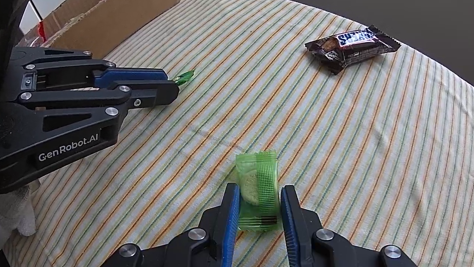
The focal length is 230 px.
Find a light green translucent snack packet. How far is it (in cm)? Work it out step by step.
Pixel: (257, 168)
Endpoints: (255, 152), (259, 230)
Apparent size = √((259 - 255)² + (230 - 152)²) = 78 px
Physical size ≈ 4.5 cm
Depth = focal length × physical size / apparent size = 230 × 4.5 / 78 = 13.3 cm
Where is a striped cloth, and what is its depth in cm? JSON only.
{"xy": [398, 154], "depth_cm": 13.8}
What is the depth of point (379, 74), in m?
0.17
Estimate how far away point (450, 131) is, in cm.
14.3
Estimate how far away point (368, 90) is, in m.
0.17
